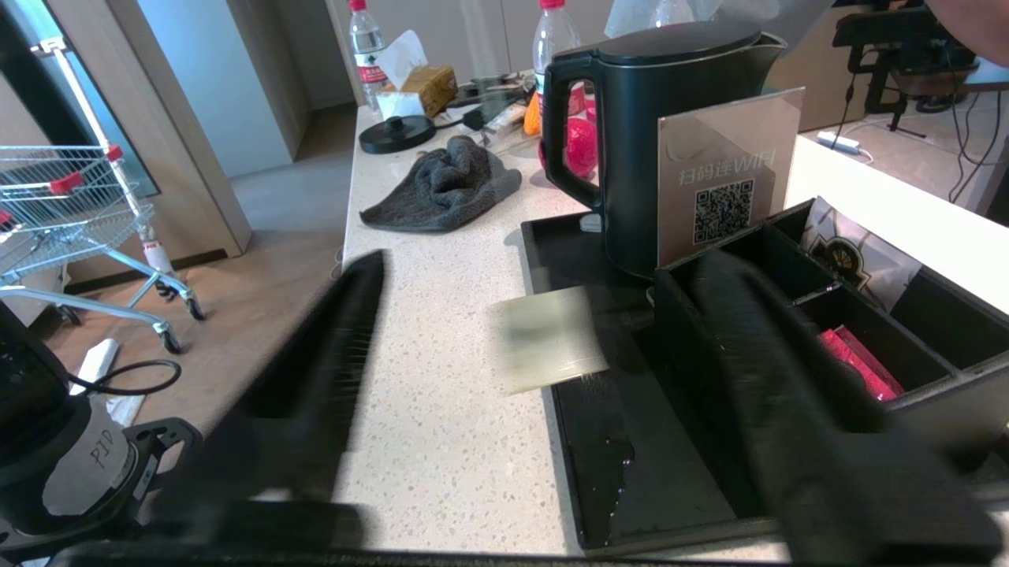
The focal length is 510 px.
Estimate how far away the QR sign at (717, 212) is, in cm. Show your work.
Physical size ≈ 4.7 cm
Opposite edges: (694, 218), (752, 205)
Apparent size = sqrt((752 - 694)^2 + (218 - 205)^2) = 59 px
Distance = focal length * physical size / apparent size = 510 * 4.7 / 59 = 40.6 cm
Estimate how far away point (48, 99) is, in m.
2.008
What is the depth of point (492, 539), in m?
0.300
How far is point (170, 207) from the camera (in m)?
2.250
